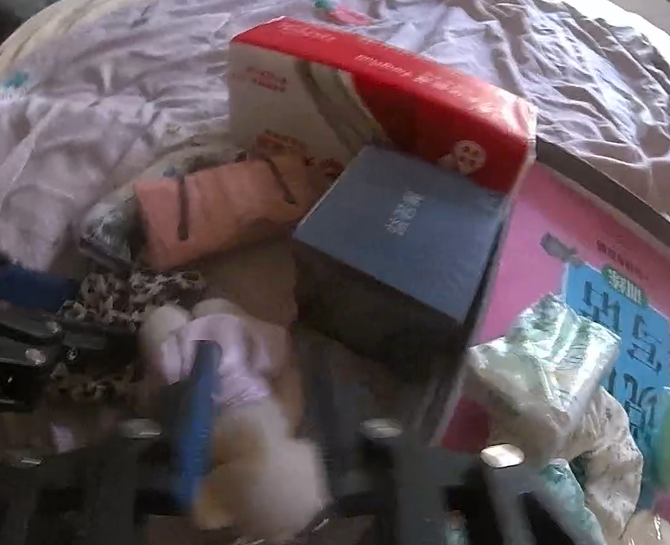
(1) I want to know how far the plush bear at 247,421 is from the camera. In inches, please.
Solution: Depth: 4.8 in.
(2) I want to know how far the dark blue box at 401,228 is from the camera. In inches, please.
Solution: Depth: 6.2 in.
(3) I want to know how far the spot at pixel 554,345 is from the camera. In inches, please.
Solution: Depth: 6.0 in.
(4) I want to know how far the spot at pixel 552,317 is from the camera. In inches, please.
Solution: Depth: 6.8 in.
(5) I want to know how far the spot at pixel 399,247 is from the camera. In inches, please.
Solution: Depth: 6.0 in.
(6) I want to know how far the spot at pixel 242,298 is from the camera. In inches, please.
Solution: Depth: 7.6 in.
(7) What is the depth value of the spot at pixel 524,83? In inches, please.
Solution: Its depth is about 14.8 in.
